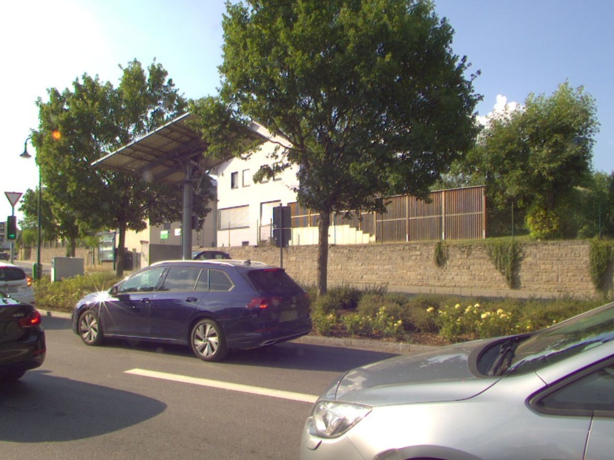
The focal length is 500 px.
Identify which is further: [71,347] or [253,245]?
[253,245]

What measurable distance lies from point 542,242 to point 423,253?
5124 millimetres

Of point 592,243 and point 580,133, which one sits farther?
point 580,133

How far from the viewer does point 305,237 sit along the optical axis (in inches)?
1322

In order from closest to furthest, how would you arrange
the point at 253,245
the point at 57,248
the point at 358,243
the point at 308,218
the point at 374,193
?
the point at 374,193 → the point at 358,243 → the point at 308,218 → the point at 253,245 → the point at 57,248

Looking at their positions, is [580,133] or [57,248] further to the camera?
[57,248]

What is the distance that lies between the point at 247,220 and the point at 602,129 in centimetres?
2581

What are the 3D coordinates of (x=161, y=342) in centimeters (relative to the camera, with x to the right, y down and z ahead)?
(-230, 170, 767)

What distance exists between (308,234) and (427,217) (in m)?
8.84

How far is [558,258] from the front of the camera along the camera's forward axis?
814 inches

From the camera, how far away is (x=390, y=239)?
2857 centimetres

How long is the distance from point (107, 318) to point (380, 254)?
1948cm

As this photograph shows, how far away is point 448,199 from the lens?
26.5 metres

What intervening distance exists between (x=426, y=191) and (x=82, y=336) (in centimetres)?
855

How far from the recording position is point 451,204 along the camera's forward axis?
2635 cm

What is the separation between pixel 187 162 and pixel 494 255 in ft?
46.0

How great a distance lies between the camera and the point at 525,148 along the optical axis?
2168 cm

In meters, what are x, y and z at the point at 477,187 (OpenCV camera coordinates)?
(8.19, -1.95, 25.48)

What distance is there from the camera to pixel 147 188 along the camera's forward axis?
57.3ft

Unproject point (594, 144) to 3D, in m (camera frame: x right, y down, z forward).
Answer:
(12.62, -3.61, 23.78)

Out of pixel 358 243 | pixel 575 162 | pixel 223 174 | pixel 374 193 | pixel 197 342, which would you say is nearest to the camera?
pixel 197 342

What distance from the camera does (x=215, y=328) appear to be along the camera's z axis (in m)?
7.16

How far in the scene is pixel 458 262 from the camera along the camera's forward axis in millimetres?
23492
